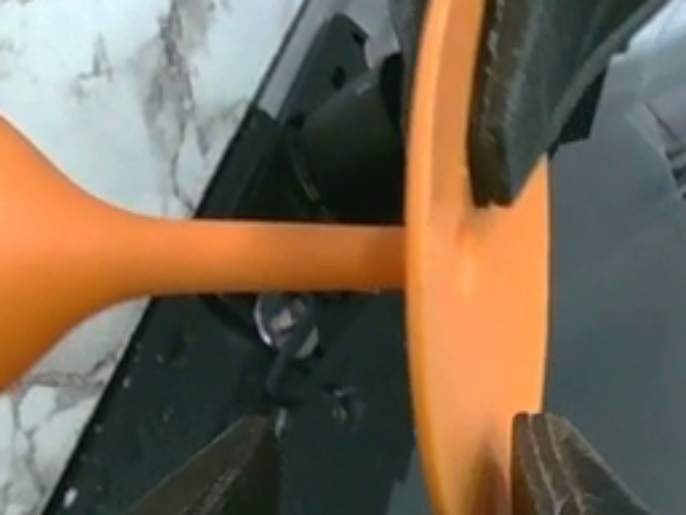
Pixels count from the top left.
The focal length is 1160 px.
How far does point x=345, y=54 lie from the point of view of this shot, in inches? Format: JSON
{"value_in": 22.0}

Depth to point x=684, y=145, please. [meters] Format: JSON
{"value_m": 0.781}

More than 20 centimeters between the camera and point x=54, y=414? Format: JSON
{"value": true}

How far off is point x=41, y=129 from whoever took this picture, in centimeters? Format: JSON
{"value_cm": 42.1}

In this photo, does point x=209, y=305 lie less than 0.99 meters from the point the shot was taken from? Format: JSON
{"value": true}

